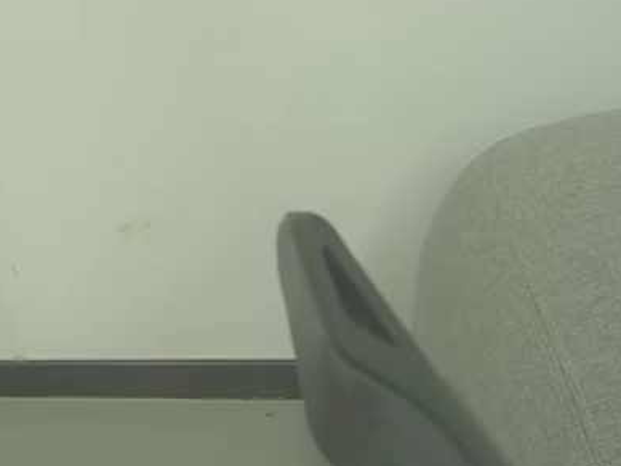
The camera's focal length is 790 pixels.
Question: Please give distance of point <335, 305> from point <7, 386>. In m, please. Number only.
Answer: 0.797

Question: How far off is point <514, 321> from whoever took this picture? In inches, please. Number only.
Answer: 16.0

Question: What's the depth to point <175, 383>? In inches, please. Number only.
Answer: 31.1

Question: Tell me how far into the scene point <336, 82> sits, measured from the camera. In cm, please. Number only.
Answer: 60.1

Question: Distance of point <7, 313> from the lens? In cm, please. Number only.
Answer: 75.3

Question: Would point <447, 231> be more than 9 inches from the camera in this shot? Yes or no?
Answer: Yes

